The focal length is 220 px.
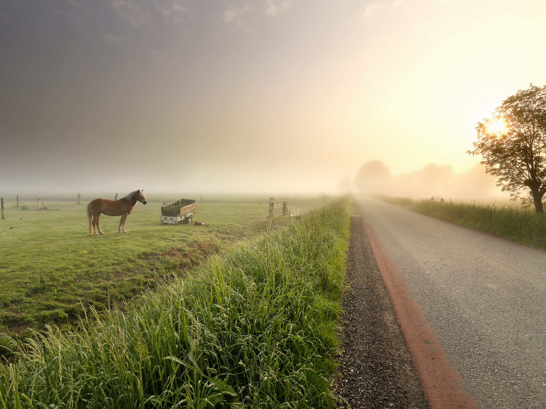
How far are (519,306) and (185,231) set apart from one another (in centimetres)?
1488

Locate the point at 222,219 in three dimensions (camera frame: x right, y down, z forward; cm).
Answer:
(-491, 149, 2064)

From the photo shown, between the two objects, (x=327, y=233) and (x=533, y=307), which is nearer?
(x=533, y=307)

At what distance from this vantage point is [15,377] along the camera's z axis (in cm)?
188

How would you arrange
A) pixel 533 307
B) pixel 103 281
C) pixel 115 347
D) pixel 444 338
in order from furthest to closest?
1. pixel 103 281
2. pixel 533 307
3. pixel 444 338
4. pixel 115 347

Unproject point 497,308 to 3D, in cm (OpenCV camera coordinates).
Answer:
(442, 208, 445)

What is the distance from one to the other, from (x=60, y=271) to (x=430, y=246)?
45.9 feet

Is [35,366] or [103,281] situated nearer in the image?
[35,366]

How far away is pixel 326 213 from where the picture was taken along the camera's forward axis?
506 inches

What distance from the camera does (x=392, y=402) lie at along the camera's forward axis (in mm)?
2559

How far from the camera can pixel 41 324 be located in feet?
18.2

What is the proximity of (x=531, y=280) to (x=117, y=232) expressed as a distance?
17.6m

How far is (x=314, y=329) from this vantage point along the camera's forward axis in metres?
3.42

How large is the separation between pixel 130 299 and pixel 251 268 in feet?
17.5

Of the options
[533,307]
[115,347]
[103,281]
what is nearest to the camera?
[115,347]

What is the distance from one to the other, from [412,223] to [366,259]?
934cm

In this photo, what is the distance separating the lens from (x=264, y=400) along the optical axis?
229 cm

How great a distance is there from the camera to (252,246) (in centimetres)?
666

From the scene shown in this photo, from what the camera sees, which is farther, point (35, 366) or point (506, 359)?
point (506, 359)

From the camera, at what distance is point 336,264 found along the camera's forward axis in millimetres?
6247

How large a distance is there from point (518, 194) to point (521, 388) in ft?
60.6

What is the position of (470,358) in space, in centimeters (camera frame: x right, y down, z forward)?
(281, 221, 321)

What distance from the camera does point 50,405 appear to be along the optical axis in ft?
6.17
